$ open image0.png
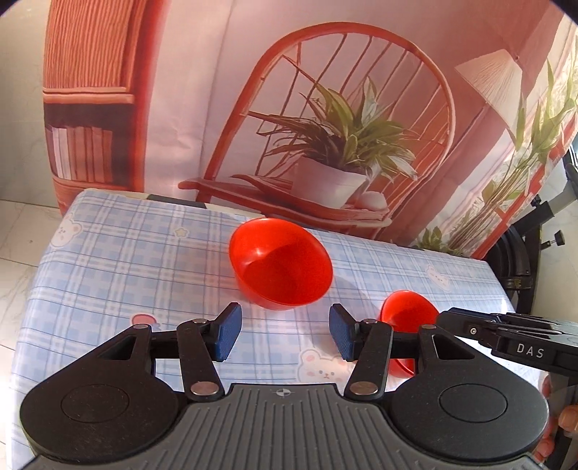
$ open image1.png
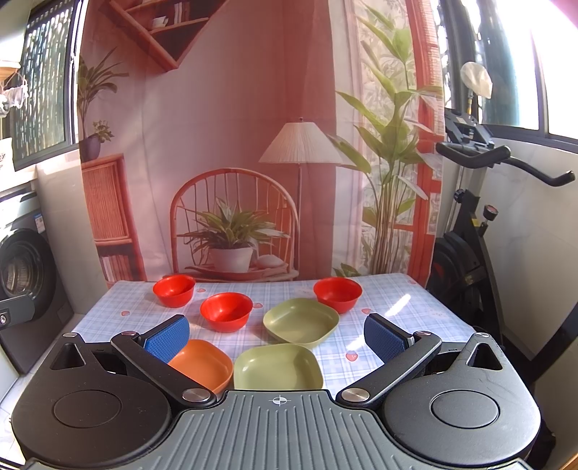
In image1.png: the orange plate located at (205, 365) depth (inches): 19
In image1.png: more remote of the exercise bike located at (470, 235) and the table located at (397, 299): exercise bike
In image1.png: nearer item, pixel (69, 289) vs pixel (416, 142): pixel (416, 142)
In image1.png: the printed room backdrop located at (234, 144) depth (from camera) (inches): 29
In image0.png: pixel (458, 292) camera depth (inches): 18
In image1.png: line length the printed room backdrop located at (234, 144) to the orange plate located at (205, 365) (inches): 23
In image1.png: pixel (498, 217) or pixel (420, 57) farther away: pixel (498, 217)
